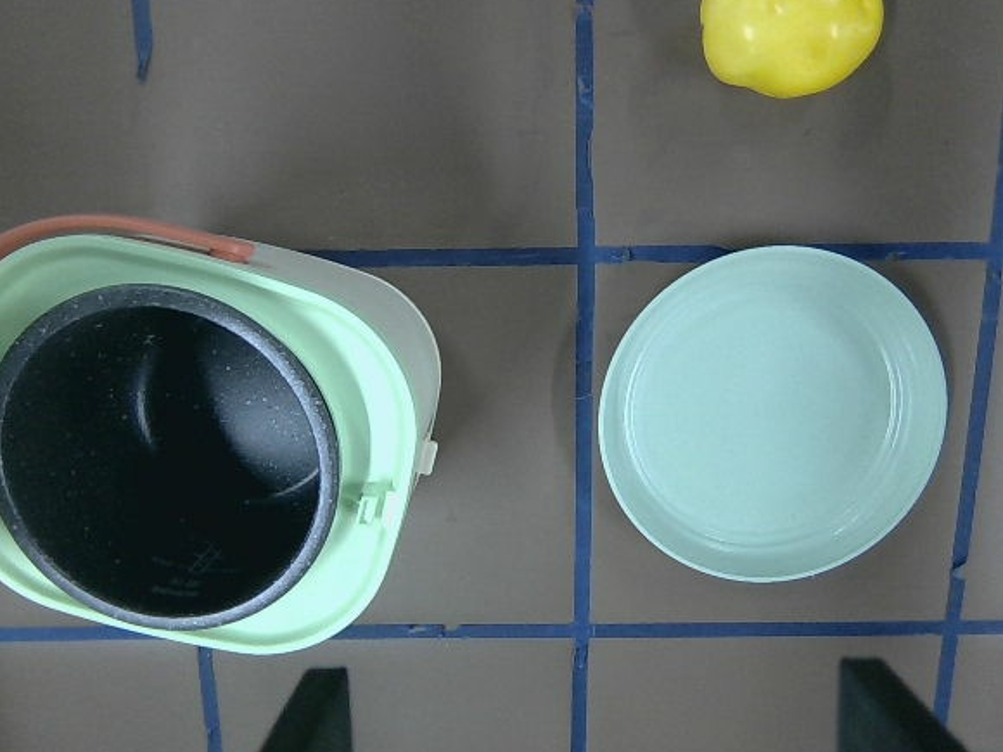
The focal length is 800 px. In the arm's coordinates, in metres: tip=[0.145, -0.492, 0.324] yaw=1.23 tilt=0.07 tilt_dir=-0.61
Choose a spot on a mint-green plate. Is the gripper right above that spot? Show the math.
Mint-green plate: pixel (773, 410)
Going straight down, the gripper lands at: (561, 396)
Gap right in the image ≈ 0.128 m
Gap up in the image ≈ -0.009 m
Image right, in the arm's axes = (cos(yaw), sin(yaw)) = (cos(1.23), sin(1.23)) = (0.334, 0.942)
Image up, in the arm's axes = (-sin(yaw), cos(yaw)) = (-0.942, 0.334)
Move = gap right * image right + gap up * image up = 0.128 * (0.334, 0.942) + (-0.009) * (-0.942, 0.334) = (0.051, 0.118) m
Target = tip + move = (0.145, -0.492) + (0.051, 0.118) = (0.196, -0.374) m
Length of the move = sqrt(0.051^2 + 0.118^2) = 0.129 m
Lined up (within 0.02 m)? 0.129 >= 0.02, so no
